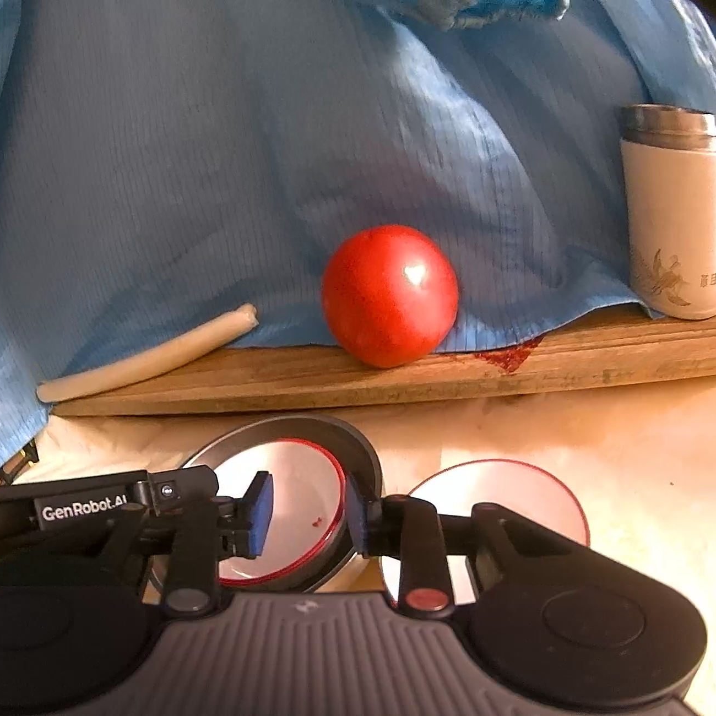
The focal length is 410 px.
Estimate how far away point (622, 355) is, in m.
0.15
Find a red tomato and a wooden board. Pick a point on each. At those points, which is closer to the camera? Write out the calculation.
Red tomato: at (390, 289), depth ≈ 18.2 cm
Wooden board: at (616, 346), depth ≈ 15.8 cm
Compare the depths: 15.8 < 18.2
Closer to the camera: wooden board
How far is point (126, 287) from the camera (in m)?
0.30
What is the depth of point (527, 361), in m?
0.18
